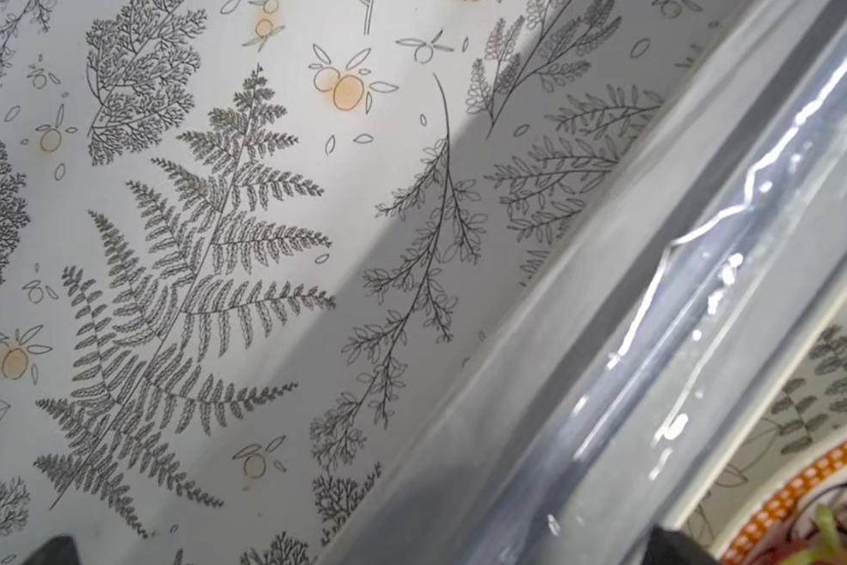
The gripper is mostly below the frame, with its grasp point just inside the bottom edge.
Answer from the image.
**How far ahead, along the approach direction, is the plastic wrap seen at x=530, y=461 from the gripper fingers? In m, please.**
Roughly 0.022 meters

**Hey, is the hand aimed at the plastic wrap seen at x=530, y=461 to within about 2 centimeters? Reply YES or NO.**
NO

